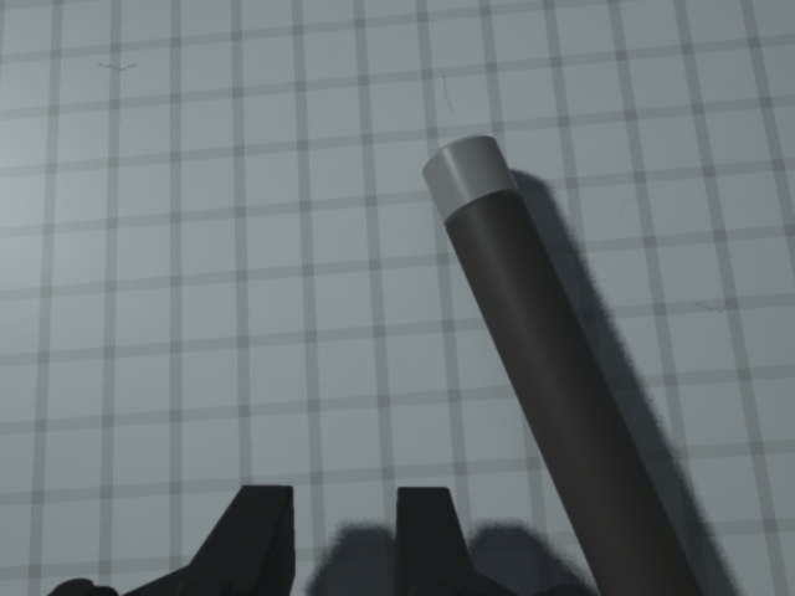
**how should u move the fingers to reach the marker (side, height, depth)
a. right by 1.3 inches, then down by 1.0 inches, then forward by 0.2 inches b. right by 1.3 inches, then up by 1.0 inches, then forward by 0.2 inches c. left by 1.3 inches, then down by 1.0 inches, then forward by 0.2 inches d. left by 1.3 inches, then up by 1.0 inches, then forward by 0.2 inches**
b

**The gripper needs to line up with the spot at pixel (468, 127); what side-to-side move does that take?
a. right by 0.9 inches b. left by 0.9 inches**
a

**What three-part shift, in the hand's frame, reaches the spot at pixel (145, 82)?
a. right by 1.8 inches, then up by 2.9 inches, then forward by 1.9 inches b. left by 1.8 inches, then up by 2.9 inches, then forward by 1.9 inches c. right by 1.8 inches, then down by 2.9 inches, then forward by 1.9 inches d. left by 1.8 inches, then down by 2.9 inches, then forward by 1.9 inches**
b

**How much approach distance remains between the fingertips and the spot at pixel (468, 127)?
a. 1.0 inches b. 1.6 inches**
b

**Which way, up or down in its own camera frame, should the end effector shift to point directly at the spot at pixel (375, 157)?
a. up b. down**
a

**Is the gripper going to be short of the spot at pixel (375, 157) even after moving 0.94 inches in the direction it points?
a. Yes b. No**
a

